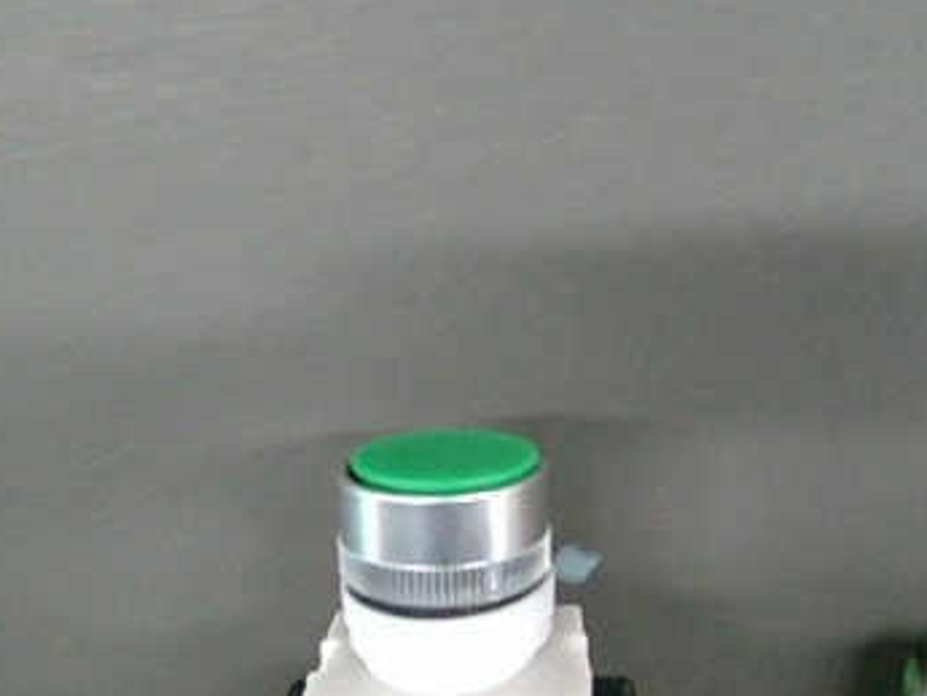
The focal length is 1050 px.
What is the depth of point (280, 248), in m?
0.161
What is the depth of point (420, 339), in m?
0.164
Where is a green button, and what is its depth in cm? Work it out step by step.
Location: (442, 460)
Opposite edges: (350, 460), (538, 460)
Span in the image = 538 - 350 = 188 px
True span ≈ 2.4 cm
Depth = focal length · true span / span in the image = 1050 · 2.4 / 188 = 13.4 cm
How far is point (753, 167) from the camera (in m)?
0.158
